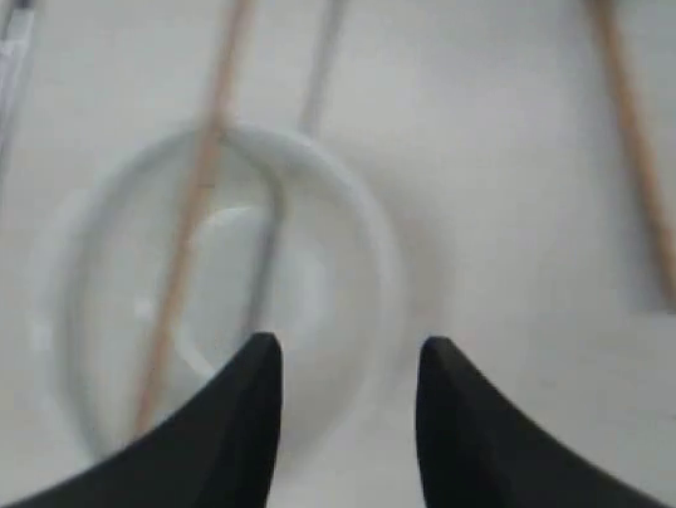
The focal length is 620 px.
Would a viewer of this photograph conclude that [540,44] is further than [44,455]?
No

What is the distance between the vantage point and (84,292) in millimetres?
238

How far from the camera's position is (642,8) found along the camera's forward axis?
8.46 inches

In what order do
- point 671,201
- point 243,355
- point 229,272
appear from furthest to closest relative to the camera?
point 229,272 > point 671,201 > point 243,355

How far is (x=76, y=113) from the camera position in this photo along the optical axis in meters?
0.270

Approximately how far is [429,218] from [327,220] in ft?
0.130

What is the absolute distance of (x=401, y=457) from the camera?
24.4 centimetres

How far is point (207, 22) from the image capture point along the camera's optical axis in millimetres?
254

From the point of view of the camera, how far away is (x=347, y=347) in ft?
0.805

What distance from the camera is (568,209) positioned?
0.224 meters

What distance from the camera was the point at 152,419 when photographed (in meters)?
0.238

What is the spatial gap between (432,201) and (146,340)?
12.7 centimetres

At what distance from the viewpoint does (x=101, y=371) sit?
24.0 centimetres

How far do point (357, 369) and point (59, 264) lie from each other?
0.386 feet

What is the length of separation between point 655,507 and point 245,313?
0.639 ft

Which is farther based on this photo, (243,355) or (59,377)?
(59,377)

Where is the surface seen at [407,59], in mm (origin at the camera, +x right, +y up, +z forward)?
(27, 75, 235)

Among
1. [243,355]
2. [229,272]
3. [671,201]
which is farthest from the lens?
[229,272]

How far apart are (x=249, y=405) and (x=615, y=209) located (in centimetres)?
17.6

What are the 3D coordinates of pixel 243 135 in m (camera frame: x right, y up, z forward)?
(-0.035, 0.044, 0.225)

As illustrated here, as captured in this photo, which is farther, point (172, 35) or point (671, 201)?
point (172, 35)

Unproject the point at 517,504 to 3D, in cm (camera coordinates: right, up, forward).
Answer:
(1.8, -2.5, 6.5)

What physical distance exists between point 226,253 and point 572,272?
0.431 ft
